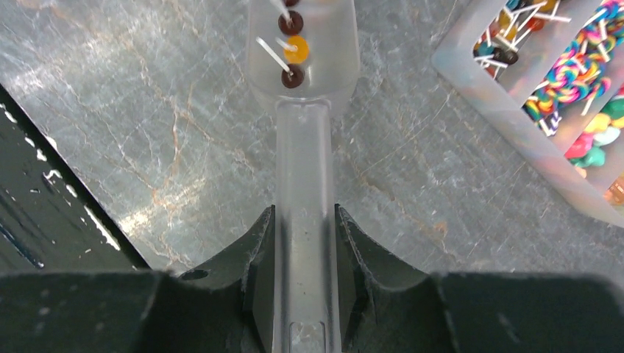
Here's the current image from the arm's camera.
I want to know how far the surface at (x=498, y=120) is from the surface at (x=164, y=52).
approximately 12.0in

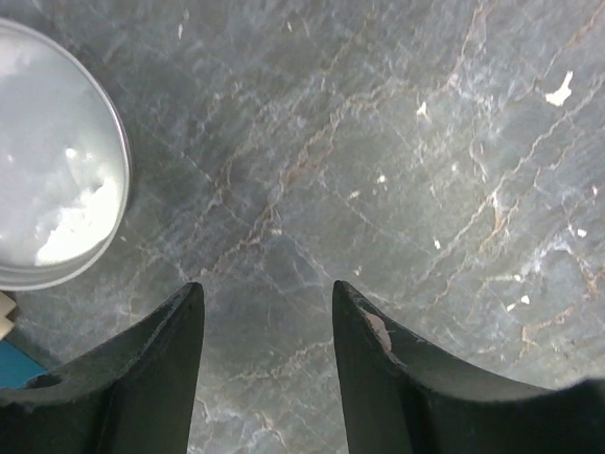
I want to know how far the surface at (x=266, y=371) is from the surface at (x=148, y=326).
approximately 3.4in

